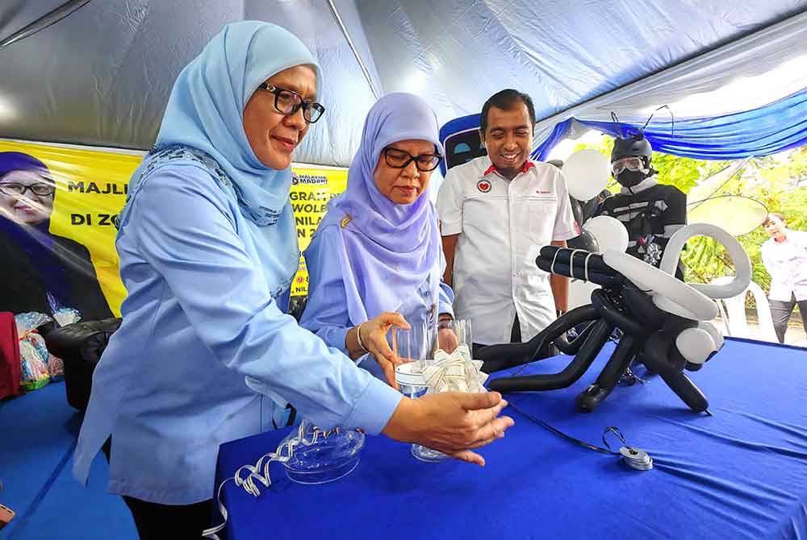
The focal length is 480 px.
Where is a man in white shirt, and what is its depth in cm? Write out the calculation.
Pixel: (504, 227)
Opposite edges: (504, 341), (507, 89)
Size in pixels = √((507 - 504)² + (341 - 89)²) = 252 px
Actual size ≈ 89.2 cm
Distance from the camera = focal length · actual size / size in pixels = 480 · 89.2 / 252 = 169.9 cm
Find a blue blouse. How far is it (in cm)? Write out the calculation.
Pixel: (206, 347)
Opposite edges: (192, 166), (211, 495)
Size in pixels = √((211 - 192)² + (495 - 166)²) = 330 px
Actual size ≈ 56.8 cm
Distance from the camera = focal length · actual size / size in pixels = 480 · 56.8 / 330 = 82.6 cm
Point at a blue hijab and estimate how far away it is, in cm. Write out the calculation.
Pixel: (227, 139)
Opposite edges: (225, 26), (273, 297)
Size in pixels = √((273 - 225)² + (297 - 26)²) = 275 px
Actual size ≈ 53.2 cm
Distance from the camera = focal length · actual size / size in pixels = 480 · 53.2 / 275 = 92.9 cm
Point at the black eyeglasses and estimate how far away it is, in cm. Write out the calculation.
Pixel: (294, 103)
Opposite edges: (258, 86), (321, 116)
Size in pixels = √((321 - 258)² + (116 - 86)²) = 70 px
Actual size ≈ 13.6 cm
Distance from the camera = focal length · actual size / size in pixels = 480 · 13.6 / 70 = 93.3 cm
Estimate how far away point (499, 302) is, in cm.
169.5
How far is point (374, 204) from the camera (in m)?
1.27
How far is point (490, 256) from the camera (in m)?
1.69
